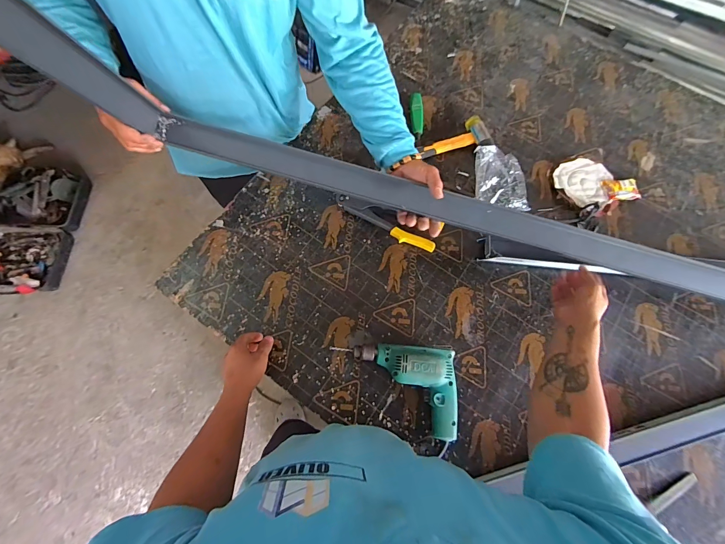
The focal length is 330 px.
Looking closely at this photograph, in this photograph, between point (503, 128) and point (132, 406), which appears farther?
point (132, 406)

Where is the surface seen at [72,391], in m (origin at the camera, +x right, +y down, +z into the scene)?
(-1.207, 0.499, 1.389)

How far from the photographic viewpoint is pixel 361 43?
1.927ft

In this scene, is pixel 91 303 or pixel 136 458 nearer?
pixel 136 458

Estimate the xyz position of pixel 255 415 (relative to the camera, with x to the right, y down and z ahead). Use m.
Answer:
(-0.429, 0.578, 1.341)

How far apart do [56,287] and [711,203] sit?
2377mm

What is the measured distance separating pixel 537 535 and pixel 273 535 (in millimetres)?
185

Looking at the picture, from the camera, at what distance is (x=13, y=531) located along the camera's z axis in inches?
48.40

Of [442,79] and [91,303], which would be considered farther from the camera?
[91,303]

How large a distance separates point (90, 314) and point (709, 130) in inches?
90.59

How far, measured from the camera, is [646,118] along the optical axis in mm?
876

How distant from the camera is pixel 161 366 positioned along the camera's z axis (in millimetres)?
1403

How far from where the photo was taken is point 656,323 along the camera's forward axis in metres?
0.713

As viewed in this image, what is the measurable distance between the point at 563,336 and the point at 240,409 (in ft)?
1.726

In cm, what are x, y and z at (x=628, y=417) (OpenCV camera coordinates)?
(51.6, 28.1, 64.7)

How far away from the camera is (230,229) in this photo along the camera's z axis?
29.10 inches

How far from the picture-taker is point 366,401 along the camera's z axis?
0.634 m

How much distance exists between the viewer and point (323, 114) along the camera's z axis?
84.9 centimetres

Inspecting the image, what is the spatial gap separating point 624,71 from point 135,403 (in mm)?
2026

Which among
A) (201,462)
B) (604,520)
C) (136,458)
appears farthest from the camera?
(136,458)

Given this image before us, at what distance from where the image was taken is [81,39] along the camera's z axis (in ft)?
1.912

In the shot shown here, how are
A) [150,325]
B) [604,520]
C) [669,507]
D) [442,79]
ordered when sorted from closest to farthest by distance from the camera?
[604,520]
[669,507]
[442,79]
[150,325]

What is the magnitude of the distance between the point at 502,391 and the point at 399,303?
0.262m
